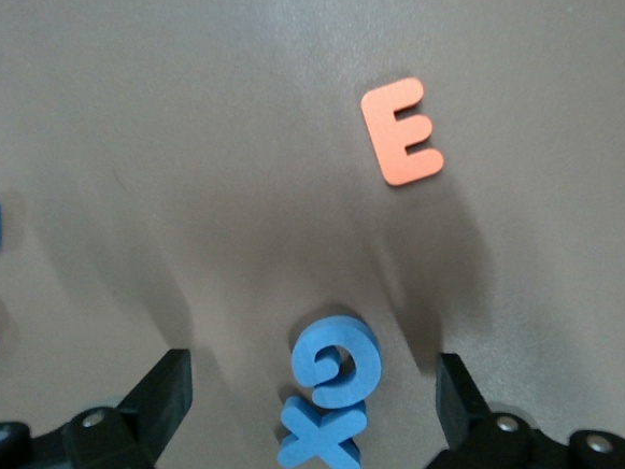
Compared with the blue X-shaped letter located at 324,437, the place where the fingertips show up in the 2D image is higher.
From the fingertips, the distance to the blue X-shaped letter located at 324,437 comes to 0.9 inches.
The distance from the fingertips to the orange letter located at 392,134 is 3.8 inches.
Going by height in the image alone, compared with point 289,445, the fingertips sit higher.
